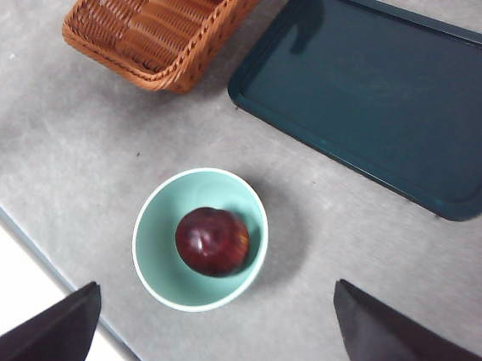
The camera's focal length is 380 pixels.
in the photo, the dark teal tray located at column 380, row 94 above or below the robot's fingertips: above
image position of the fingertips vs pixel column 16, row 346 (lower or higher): higher
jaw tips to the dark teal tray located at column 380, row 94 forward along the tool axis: 26.1 centimetres
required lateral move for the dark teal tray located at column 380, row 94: right
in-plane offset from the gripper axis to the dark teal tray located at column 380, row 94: right by 15.0 centimetres; up by 3.7 centimetres
